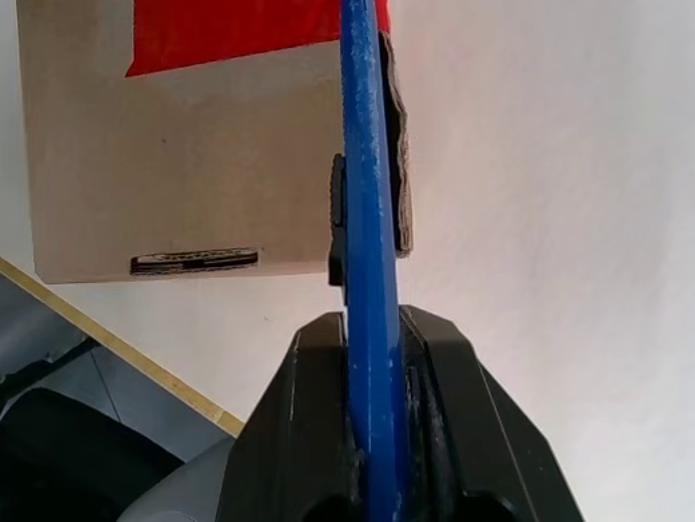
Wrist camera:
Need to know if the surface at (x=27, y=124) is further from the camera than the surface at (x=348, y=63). yes
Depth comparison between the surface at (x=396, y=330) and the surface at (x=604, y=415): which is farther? the surface at (x=604, y=415)
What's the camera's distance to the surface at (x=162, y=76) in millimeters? 131 millimetres
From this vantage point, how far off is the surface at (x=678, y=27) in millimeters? 168 millimetres
